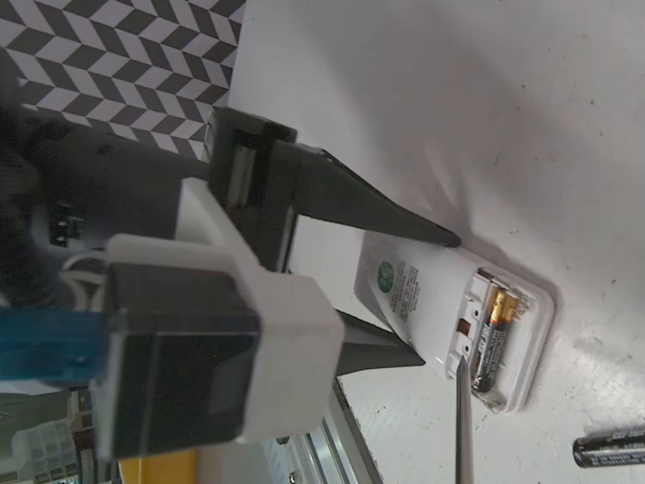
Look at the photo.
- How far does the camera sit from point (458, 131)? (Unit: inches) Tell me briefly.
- Along the camera's viewing axis, point (458, 131) is 7.9 inches out.
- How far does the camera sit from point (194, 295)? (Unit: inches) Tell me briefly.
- Along the camera's viewing axis, point (194, 295) is 4.0 inches out.
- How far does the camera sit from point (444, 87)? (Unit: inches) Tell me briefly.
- Along the camera's viewing axis, point (444, 87) is 8.4 inches out.
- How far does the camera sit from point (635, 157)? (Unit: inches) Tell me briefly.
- Along the camera's viewing axis, point (635, 157) is 4.8 inches out.
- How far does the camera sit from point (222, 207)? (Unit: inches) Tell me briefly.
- Along the camera's viewing axis, point (222, 207) is 6.6 inches out.
